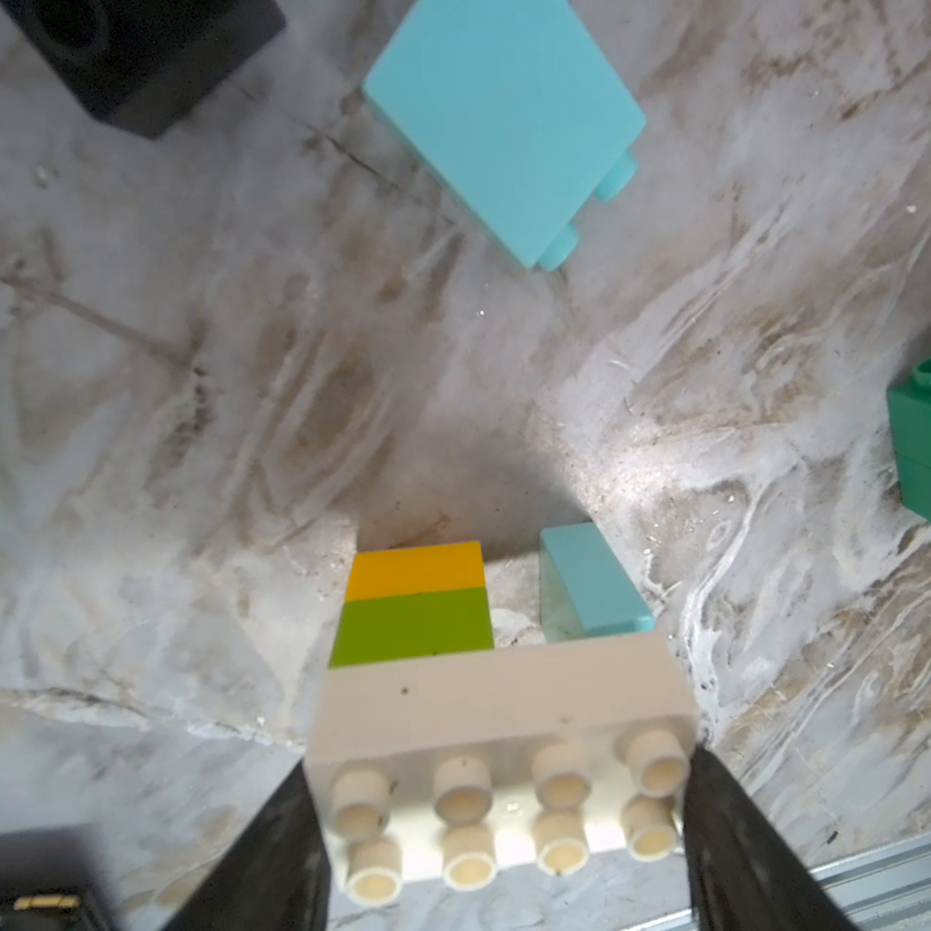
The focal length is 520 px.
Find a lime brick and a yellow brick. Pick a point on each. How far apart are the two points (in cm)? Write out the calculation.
Lime brick: at (437, 622), depth ≈ 10.6 cm
Yellow brick: at (417, 570), depth ≈ 12.0 cm
Difference in the image plane ≈ 1.0 cm
Depth difference = 12.0 - 10.6 = 1.4 cm
Straight-line distance = √(difference in the image plane² + depth difference²) = √(1.0² + 1.4²) = 1.7 cm
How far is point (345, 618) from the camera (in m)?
0.108
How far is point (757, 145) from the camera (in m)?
0.111
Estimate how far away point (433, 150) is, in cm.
8.8
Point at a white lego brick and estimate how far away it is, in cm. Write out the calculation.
Pixel: (427, 728)
Edges: (312, 792), (696, 732)
Size in the image = √((696 - 312)² + (792 - 732)²) = 389 px
True size ≈ 6.2 cm
Distance = focal length × true size / size in the image = 520 × 6.2 / 389 = 8.3 cm
